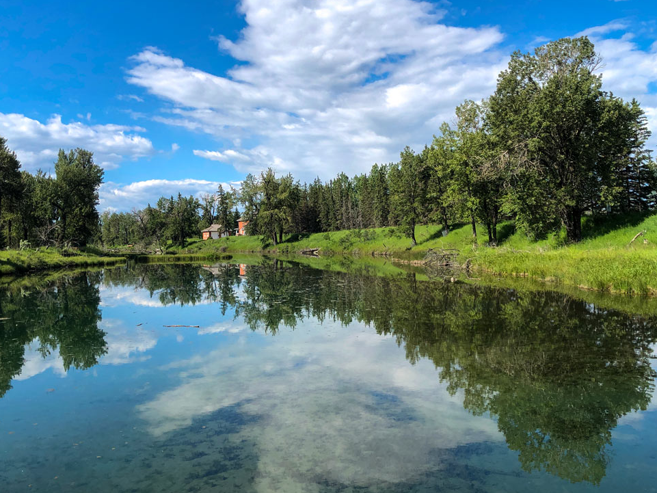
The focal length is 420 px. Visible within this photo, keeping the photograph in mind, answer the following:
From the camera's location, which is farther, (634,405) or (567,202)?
(567,202)

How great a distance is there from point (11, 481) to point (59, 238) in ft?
201

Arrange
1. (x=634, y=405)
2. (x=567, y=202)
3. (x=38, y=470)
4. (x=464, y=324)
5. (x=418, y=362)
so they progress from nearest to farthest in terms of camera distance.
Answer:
(x=38, y=470) < (x=634, y=405) < (x=418, y=362) < (x=464, y=324) < (x=567, y=202)

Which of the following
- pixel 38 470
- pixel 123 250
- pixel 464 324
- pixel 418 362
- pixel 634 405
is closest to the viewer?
pixel 38 470

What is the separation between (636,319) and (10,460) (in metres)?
18.0

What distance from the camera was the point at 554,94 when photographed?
30544 mm

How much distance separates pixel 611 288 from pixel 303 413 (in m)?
19.8

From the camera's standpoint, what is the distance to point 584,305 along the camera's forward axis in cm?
1804

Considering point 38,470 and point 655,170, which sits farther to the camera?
point 655,170

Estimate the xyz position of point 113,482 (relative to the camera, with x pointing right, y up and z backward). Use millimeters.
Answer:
(-2751, -3022, -5215)

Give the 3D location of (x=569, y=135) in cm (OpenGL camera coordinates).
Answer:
(1774, 819, -3173)

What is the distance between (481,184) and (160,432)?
3815cm

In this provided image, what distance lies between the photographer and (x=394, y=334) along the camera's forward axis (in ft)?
45.9

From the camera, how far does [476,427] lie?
707 centimetres

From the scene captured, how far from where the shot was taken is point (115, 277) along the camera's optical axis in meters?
34.2

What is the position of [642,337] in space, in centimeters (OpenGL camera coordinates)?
(924, -269, -1275)

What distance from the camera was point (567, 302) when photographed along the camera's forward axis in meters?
19.0

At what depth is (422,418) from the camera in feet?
24.2

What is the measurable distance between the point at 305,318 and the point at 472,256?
22343 millimetres

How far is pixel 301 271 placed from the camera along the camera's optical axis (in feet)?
129

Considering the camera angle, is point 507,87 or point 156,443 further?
point 507,87

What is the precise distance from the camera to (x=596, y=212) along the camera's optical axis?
3740 cm

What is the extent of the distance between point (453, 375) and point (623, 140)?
31459 millimetres
